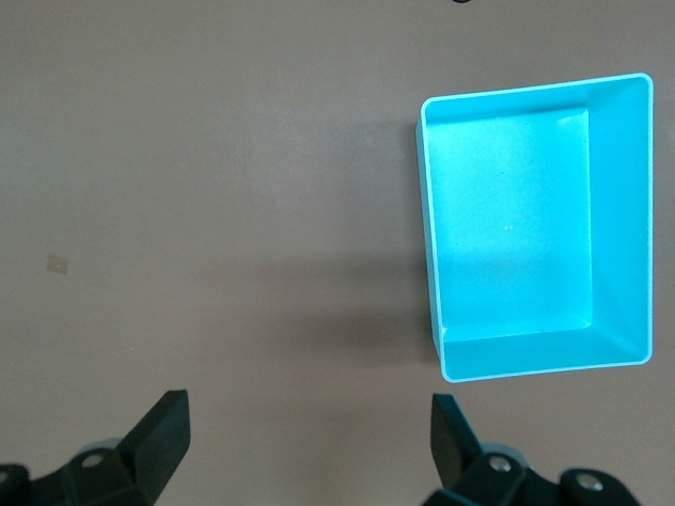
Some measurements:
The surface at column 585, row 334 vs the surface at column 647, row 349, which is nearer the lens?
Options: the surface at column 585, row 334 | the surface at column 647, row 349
the surface at column 647, row 349
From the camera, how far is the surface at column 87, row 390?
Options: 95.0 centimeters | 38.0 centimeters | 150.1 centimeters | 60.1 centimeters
60.1 centimeters
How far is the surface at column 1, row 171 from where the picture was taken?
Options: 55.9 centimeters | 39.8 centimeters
55.9 centimeters
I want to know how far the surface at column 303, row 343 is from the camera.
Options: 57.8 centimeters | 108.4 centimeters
57.8 centimeters
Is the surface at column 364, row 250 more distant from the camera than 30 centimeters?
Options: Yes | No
Yes
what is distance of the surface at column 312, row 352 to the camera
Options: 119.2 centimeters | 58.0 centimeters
58.0 centimeters
